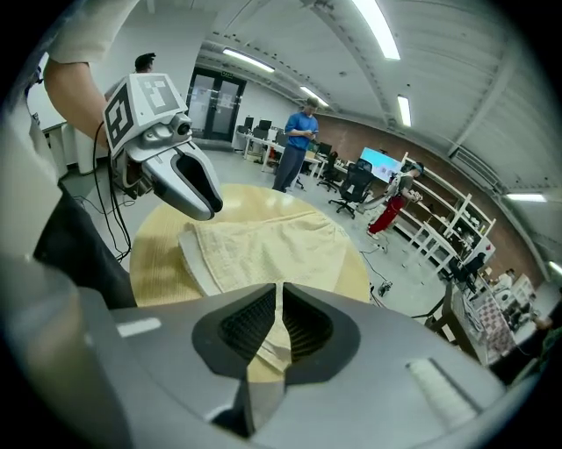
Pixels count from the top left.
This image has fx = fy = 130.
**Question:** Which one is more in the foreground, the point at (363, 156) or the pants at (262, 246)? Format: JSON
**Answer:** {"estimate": "pants at (262, 246)"}

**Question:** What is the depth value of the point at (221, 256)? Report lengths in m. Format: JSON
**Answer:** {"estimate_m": 0.23}

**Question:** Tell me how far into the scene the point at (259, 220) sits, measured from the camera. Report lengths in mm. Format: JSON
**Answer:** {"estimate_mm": 366}

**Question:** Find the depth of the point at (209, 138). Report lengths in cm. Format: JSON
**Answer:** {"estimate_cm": 386}

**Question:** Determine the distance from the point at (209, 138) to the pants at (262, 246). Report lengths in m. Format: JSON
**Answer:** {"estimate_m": 5.15}

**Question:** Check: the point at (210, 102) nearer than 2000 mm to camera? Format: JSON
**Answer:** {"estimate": false}

